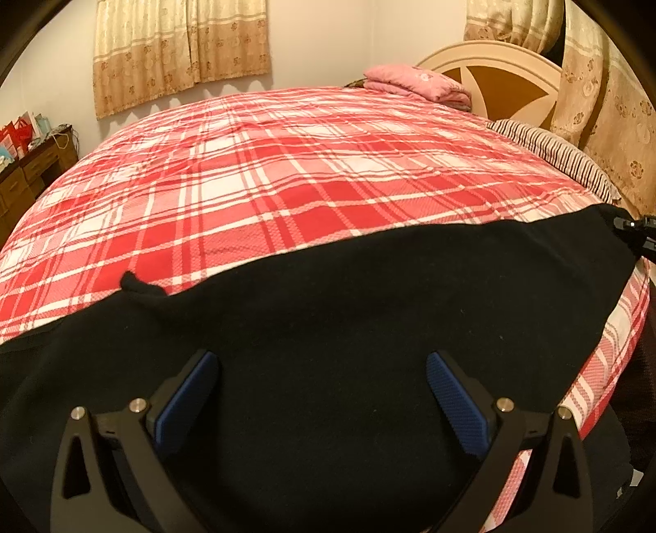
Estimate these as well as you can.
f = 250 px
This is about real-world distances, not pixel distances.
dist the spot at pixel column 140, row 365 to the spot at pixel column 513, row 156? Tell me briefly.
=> roughly 0.787 m
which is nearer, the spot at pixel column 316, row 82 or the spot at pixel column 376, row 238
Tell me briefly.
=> The spot at pixel column 376, row 238 is closest.
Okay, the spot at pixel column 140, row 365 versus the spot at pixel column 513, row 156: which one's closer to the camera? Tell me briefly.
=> Should be the spot at pixel column 140, row 365.
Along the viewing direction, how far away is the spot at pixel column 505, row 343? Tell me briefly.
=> About 0.110 m.
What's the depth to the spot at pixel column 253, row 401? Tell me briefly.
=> Somewhere near 0.094 m.
